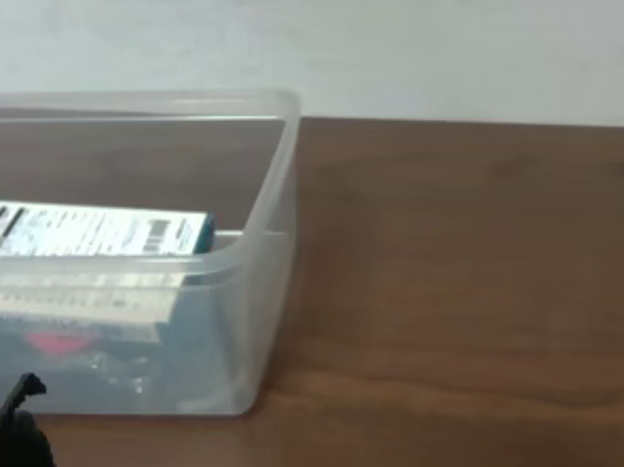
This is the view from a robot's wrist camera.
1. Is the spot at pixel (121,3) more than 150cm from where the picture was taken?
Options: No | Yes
No
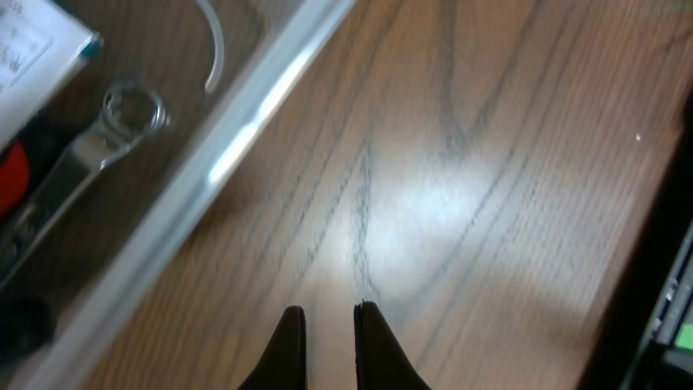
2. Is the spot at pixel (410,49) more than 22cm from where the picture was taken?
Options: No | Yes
No
